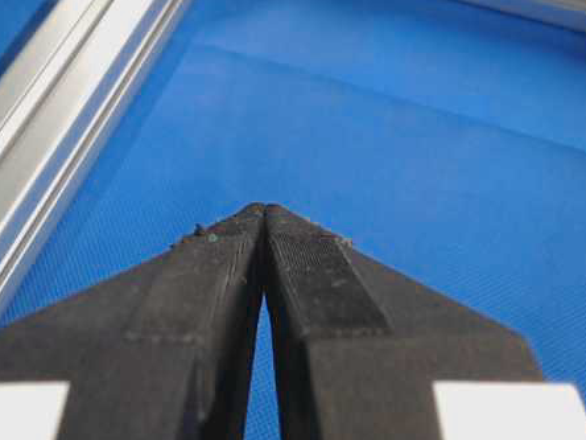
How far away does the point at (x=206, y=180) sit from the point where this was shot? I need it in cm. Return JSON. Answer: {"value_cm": 25.2}
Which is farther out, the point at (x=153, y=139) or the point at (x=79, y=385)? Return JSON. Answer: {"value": "point at (x=153, y=139)"}
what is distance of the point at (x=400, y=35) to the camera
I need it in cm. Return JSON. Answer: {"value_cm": 29.6}
